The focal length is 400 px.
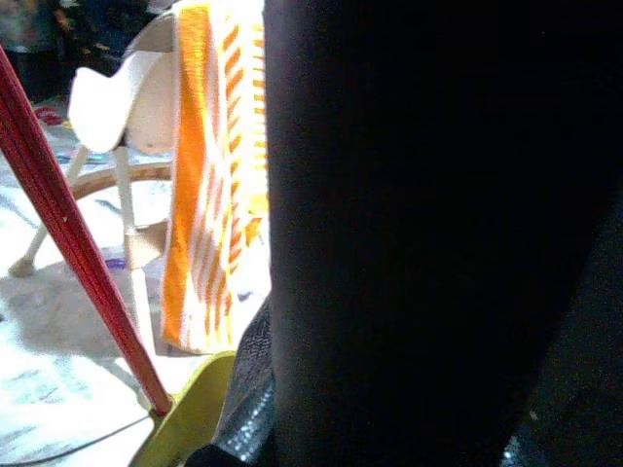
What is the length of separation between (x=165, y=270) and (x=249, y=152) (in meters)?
0.341

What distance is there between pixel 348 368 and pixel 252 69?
855 mm

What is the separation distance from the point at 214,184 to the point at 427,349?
84.1 centimetres

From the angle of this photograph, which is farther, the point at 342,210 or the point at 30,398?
the point at 30,398

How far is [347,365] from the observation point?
0.067 metres

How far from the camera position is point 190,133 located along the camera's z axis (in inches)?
31.58

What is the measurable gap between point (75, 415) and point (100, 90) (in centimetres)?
69.0

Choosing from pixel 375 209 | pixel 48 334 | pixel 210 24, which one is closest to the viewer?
pixel 375 209

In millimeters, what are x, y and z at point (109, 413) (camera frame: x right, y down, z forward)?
(-445, 411, 866)

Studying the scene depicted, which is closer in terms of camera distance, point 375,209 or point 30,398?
point 375,209

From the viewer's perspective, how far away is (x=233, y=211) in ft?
3.104

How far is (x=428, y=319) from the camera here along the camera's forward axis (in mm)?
61

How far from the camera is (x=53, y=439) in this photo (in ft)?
2.632

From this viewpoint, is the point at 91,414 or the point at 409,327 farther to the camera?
the point at 91,414

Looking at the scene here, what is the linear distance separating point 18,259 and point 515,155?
59.37 inches

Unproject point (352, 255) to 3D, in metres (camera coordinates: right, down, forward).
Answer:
(0.006, 0.004, 0.061)

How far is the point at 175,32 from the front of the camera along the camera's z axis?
2.378 feet

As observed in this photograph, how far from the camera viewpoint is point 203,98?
778mm

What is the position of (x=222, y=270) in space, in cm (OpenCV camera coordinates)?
(-22.1, 11.0, 97.0)

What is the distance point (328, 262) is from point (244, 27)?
844 millimetres

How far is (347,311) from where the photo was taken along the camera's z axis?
6.4 cm

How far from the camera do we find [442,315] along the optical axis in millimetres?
61

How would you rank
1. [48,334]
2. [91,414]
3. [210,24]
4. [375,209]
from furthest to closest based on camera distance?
1. [48,334]
2. [91,414]
3. [210,24]
4. [375,209]
